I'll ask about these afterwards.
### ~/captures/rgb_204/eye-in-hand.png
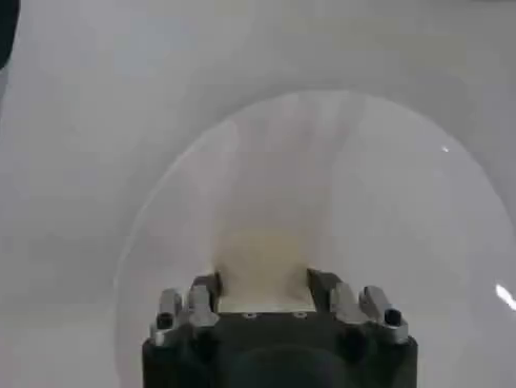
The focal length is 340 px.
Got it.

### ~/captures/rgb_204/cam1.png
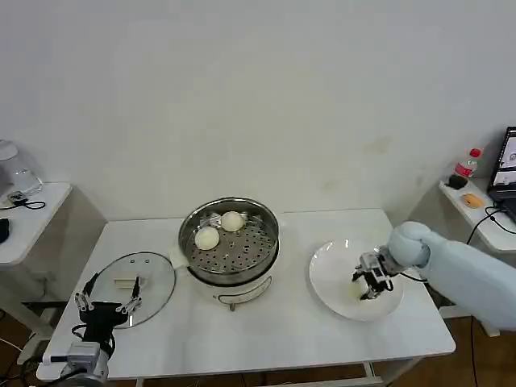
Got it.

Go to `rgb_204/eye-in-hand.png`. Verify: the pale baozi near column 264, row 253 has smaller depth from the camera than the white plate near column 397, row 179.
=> Yes.
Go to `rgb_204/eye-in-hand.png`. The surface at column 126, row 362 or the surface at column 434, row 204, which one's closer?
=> The surface at column 126, row 362.
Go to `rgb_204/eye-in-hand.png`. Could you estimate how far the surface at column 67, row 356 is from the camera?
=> 224 mm.
